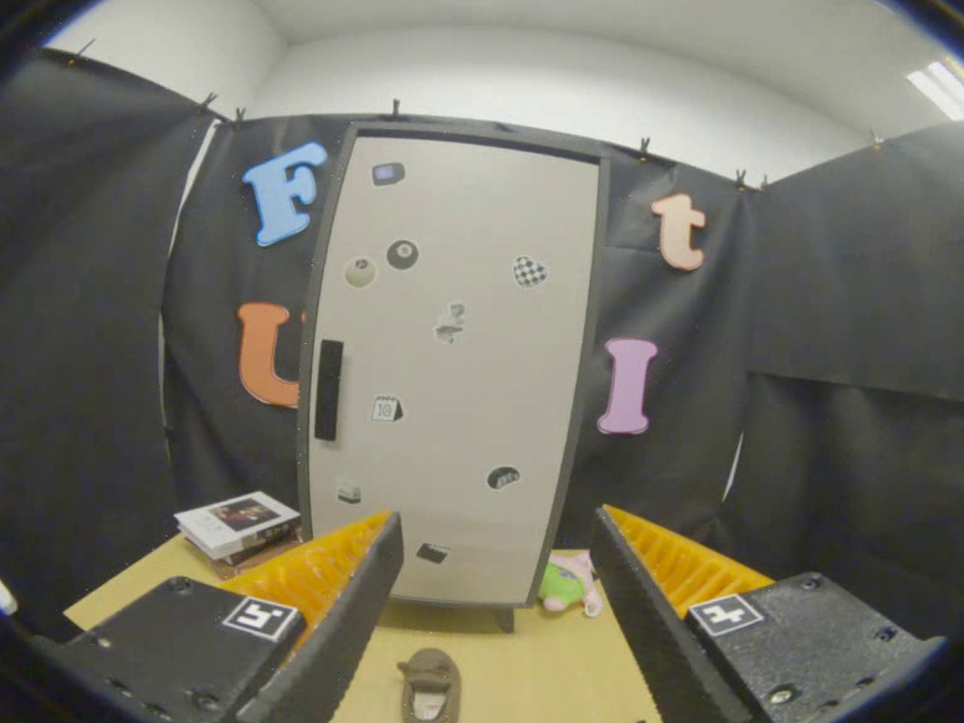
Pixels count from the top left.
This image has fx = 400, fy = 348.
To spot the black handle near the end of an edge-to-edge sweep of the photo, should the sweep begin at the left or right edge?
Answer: Right.
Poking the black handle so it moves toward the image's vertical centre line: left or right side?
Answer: Left.
